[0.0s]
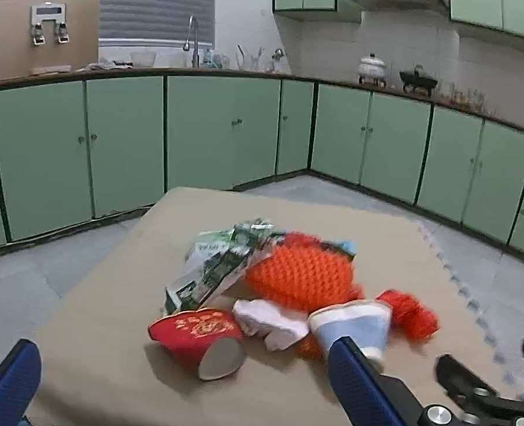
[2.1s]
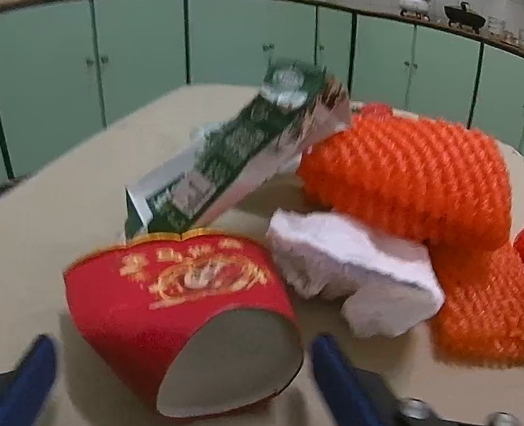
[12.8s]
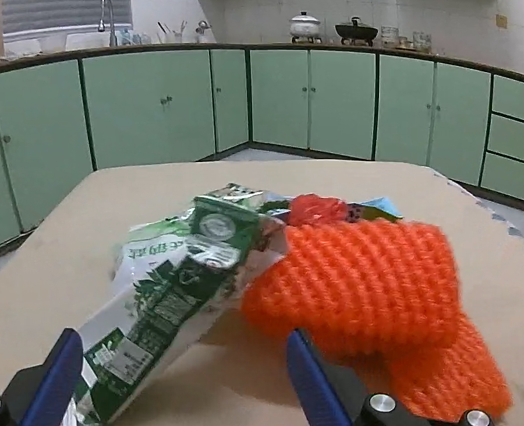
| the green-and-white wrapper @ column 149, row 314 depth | 0.5 ft |
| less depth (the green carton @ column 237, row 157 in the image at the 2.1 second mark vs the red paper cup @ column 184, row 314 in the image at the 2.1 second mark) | The red paper cup |
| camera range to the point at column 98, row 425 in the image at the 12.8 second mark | 0.4 ft |
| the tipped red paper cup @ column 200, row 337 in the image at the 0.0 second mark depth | 1.0 ft |
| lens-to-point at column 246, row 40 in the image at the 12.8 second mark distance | 9.4 ft |
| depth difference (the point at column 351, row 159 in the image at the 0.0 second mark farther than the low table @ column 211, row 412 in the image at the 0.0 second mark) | 7.6 ft |
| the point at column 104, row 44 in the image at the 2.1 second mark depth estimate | 4.0 ft |
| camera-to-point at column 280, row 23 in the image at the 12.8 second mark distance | 8.8 ft |
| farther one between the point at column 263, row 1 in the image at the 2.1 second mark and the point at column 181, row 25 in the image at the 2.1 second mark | The point at column 263, row 1 in the image at the 2.1 second mark |
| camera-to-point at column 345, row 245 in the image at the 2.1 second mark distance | 0.5 ft |
